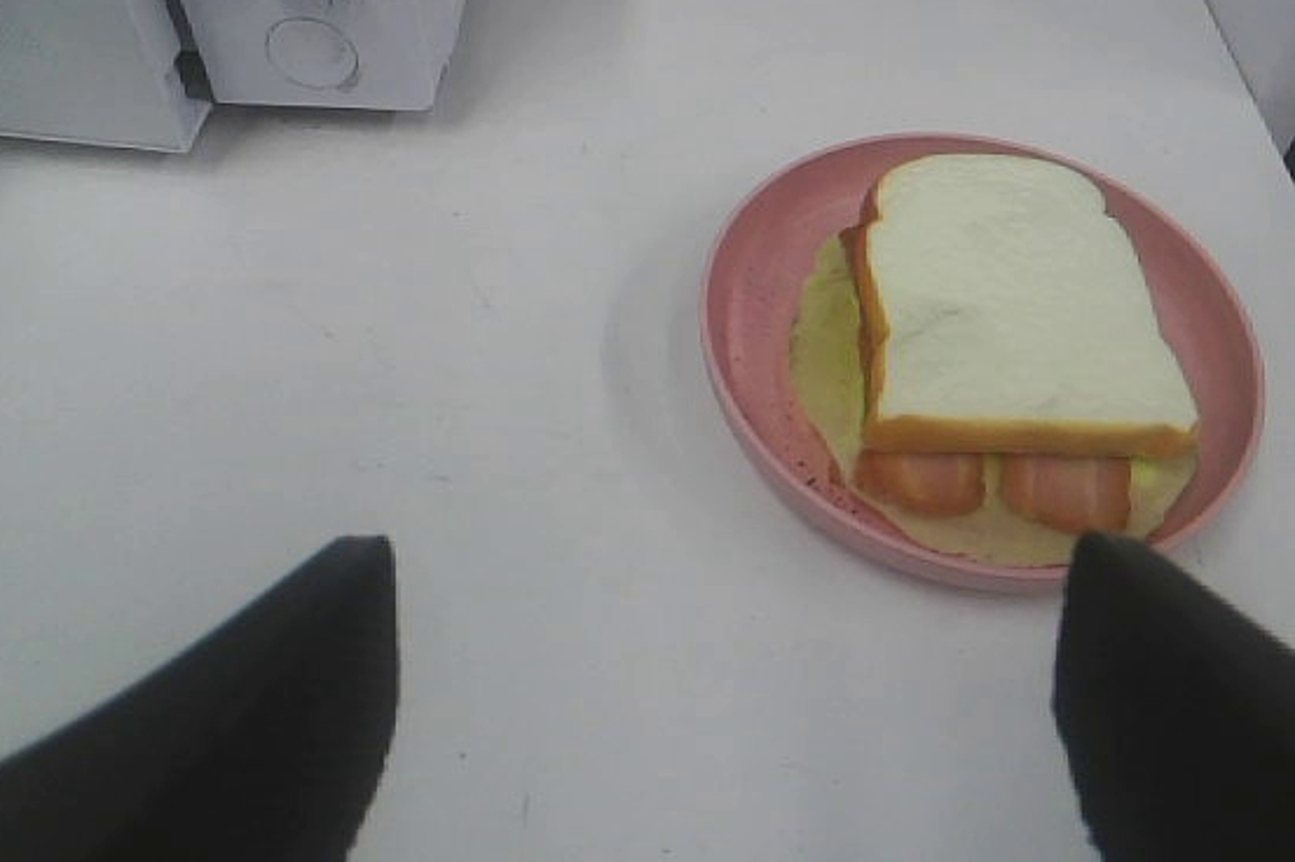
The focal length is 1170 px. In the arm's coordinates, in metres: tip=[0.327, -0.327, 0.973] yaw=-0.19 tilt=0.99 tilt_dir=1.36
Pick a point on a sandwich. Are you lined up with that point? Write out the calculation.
Sandwich: at (996, 394)
Spot straight below the gripper: below the picture
Gap right in the picture ≈ 0.101 m
Gap up in the picture ≈ 0.157 m
Picture right, in the arm's axes = (cos(yaw), sin(yaw)) = (cos(-0.19), sin(-0.19)) = (0.982, -0.189)
Picture up, in the arm's axes = (-sin(yaw), cos(yaw)) = (0.189, 0.982)
Move = gap right × picture right + gap up × picture up = 0.101 × (0.982, -0.189) + 0.157 × (0.189, 0.982) = (0.129, 0.135) m
Target = tip + move = (0.327, -0.327) + (0.129, 0.135) = (0.456, -0.192) m
Distance to move = √(0.129² + 0.135²) = 0.187 m
Lined up (within 0.02 m)? 0.187 ≥ 0.02, so no
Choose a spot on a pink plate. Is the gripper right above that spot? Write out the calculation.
Pink plate: at (776, 230)
Spot straight below the gripper: below the picture
Gap right in the picture ≈ 0.037 m
Gap up in the picture ≈ 0.260 m
Picture right, in the arm's axes = (cos(yaw), sin(yaw)) = (cos(-0.19), sin(-0.19)) = (0.982, -0.189)
Picture up, in the arm's axes = (-sin(yaw), cos(yaw)) = (0.189, 0.982)
Move = gap right × picture right + gap up × picture up = 0.037 × (0.982, -0.189) + 0.260 × (0.189, 0.982) = (0.085, 0.248) m
Target = tip + move = (0.327, -0.327) + (0.085, 0.248) = (0.412, -0.079) m
Distance to move = √(0.085² + 0.248²) = 0.262 m
Lined up (within 0.02 m)? 0.262 ≥ 0.02, so no
